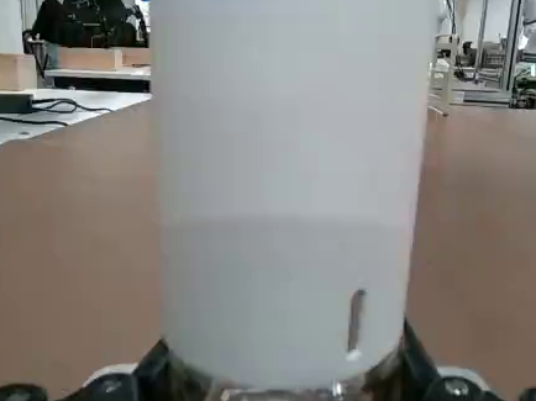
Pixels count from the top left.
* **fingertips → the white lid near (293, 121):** 90 millimetres
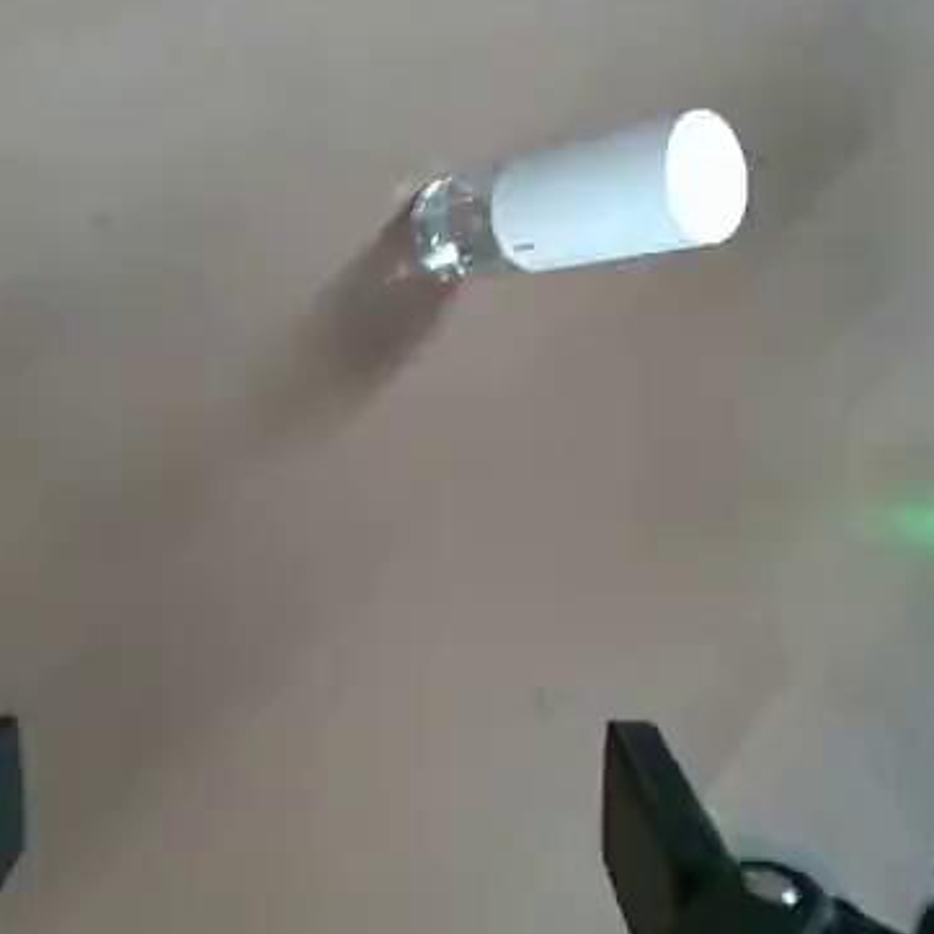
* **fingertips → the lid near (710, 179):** 361 millimetres
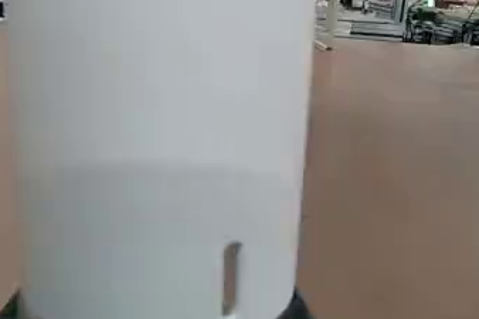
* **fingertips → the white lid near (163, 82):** 91 millimetres
